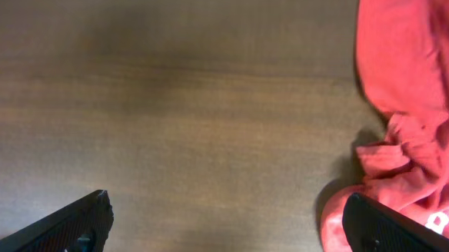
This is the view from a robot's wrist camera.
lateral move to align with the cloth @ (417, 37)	Right by 27 cm.
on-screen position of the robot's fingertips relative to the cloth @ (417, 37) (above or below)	Below.
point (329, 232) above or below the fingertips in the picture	Below.
